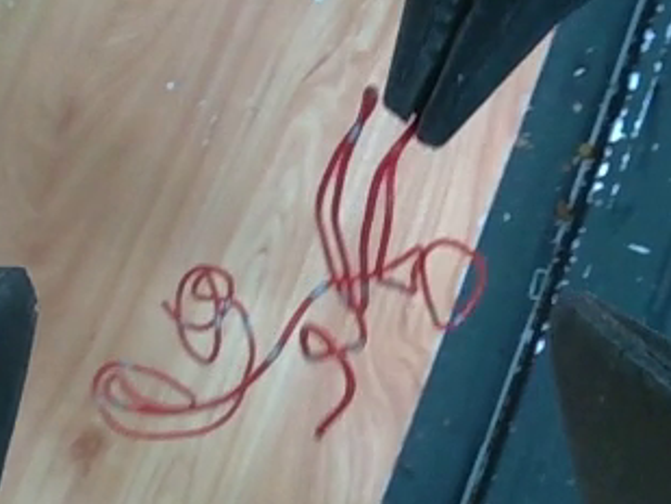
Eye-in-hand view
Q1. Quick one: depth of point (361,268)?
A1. around 379 millimeters

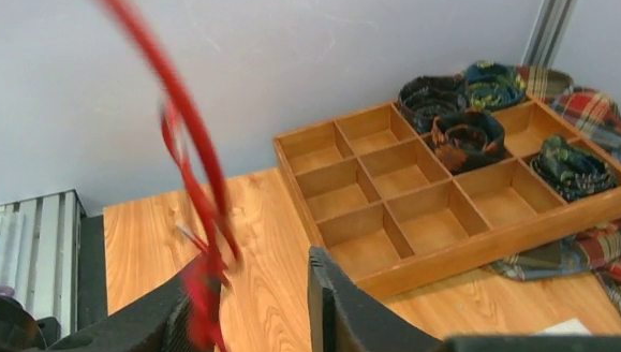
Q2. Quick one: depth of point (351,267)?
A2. around 514 millimeters

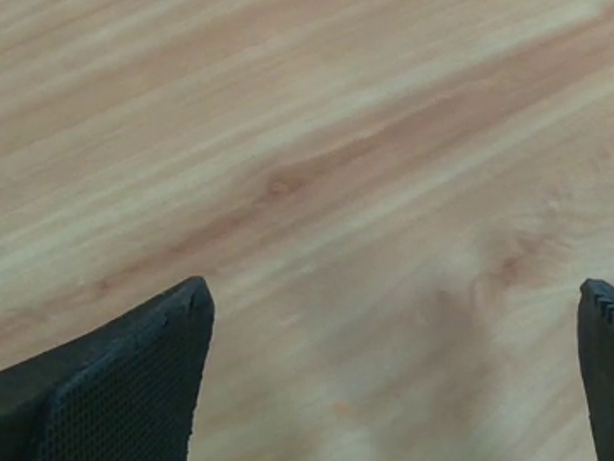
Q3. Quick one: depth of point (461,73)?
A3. around 228 millimeters

